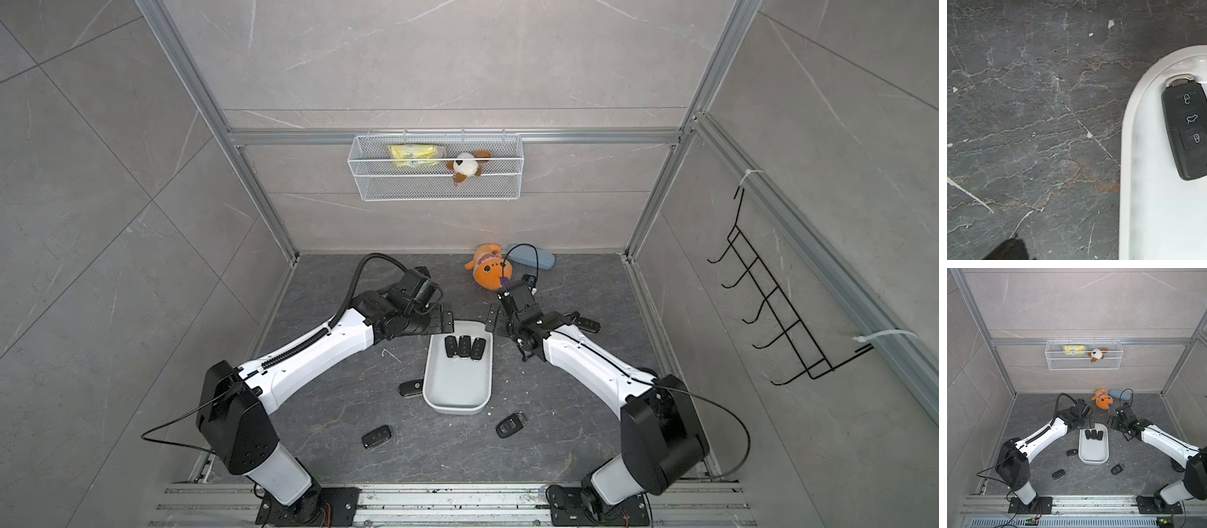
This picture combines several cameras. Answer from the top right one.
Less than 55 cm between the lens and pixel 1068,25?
Yes.

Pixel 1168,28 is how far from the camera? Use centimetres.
About 25.3 cm from the camera.

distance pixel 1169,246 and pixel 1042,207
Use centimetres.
About 9.3 cm apart.

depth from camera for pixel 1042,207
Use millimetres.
Looks like 271 mm.

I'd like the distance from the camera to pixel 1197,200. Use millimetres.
Close to 255 mm.

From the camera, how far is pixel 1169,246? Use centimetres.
About 25.9 cm.

